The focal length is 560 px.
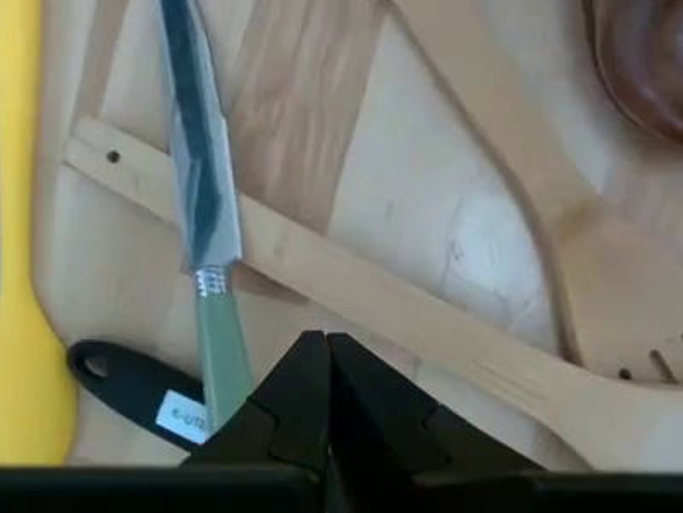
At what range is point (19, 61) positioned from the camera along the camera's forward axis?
183mm

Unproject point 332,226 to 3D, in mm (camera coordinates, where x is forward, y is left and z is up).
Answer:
(196, 3, 10)

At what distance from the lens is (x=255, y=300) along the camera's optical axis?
0.638 feet

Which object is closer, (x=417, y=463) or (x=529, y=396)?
(x=417, y=463)

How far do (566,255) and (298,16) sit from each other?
0.122 meters

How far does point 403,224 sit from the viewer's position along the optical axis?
0.197 metres

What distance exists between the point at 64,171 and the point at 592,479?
197 mm

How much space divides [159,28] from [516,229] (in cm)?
14.3

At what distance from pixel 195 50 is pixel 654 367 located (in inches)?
7.32

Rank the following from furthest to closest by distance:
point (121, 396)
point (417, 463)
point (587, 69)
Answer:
point (587, 69)
point (121, 396)
point (417, 463)

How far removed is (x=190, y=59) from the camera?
187mm

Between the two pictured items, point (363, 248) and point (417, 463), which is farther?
point (363, 248)

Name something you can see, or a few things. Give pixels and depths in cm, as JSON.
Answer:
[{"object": "small knife", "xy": [200, 221], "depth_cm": 18.1}]

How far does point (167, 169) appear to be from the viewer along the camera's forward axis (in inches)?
7.39

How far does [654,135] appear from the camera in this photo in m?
0.198

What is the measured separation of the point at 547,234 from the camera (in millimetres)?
194

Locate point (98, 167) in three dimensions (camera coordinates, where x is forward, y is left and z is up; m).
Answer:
(0.186, 0.084, 0.031)

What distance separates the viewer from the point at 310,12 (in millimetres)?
196
